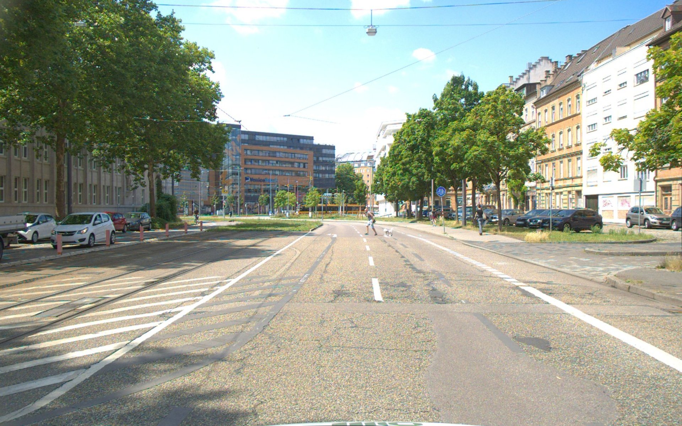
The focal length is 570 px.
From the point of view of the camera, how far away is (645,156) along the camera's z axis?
14.2 m

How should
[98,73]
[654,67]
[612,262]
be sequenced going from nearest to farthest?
[654,67] → [612,262] → [98,73]

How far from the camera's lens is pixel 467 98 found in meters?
43.9

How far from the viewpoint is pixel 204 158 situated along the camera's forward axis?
191 feet

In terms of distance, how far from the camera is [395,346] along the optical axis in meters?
6.75

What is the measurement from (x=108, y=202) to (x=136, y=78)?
3510 centimetres

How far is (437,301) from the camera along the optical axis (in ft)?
33.8

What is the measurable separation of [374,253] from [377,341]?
46.8 feet

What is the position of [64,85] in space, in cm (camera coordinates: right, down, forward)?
(-1184, -498, 2404)

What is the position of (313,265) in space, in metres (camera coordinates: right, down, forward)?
(-0.96, 1.52, 16.52)

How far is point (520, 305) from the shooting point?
9.92m

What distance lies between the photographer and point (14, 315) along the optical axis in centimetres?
879

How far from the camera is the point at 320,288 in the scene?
11.7m

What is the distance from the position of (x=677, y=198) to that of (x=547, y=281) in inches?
1522

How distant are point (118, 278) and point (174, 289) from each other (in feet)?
10.0

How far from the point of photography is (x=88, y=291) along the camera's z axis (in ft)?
37.1

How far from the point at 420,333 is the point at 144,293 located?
5.99m

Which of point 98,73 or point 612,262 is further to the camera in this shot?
point 98,73

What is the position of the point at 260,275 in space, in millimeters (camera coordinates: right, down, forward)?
(-2071, 1517, 13879)

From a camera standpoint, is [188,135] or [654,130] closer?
[654,130]

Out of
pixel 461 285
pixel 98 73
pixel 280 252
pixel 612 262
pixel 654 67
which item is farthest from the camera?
pixel 98 73

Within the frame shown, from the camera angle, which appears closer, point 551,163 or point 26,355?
point 26,355

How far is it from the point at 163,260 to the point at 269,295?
9259mm
